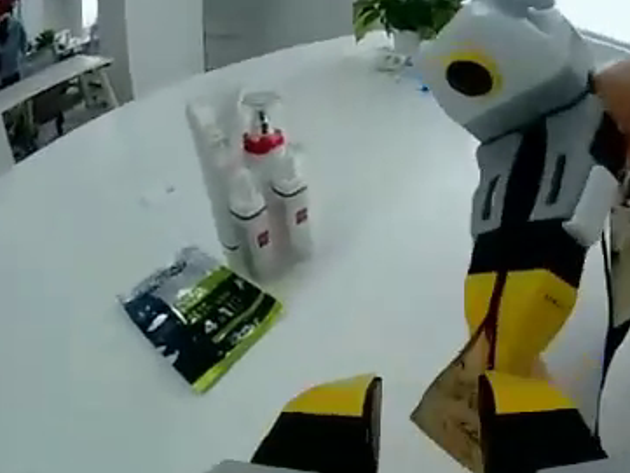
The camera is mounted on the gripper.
**Question:** how far is the spot at pixel column 566, row 9 from the spot at pixel column 374, row 360 in real life
(in centimeters)
**Answer:** approx. 236.4 cm

**Question:** How far does the spot at pixel column 374, row 360 lie from the point of view of this shot? (in centimeters)
**Answer:** approx. 29.4 cm

**Question:** depth of the spot at pixel column 342, row 224
(in centimeters)
**Answer:** approx. 44.0 cm

**Question:** Distance of the spot at pixel column 342, row 224 relative to the spot at pixel column 557, row 201? (in centimeters)
**Answer:** approx. 32.3 cm

**Question:** Which is nearest the camera out of the spot at pixel column 566, row 9 and the spot at pixel column 557, row 201?
**Answer:** the spot at pixel column 557, row 201

